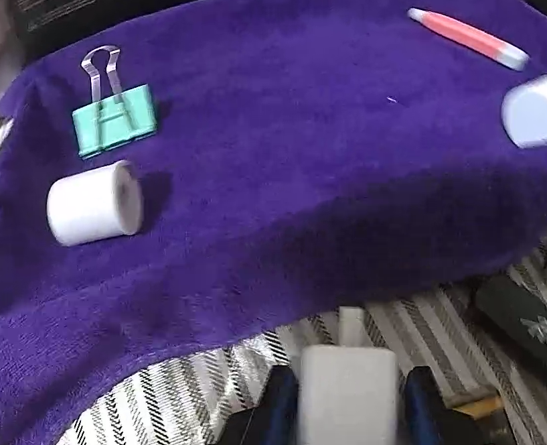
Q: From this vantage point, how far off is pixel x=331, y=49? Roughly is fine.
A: I'd say 24 cm.
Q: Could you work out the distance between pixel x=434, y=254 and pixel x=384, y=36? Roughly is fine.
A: Best guess: 19 cm.
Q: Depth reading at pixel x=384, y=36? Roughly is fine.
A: Pixel x=384, y=36 sits about 25 cm away.
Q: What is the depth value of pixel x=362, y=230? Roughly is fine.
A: Somewhere near 12 cm.
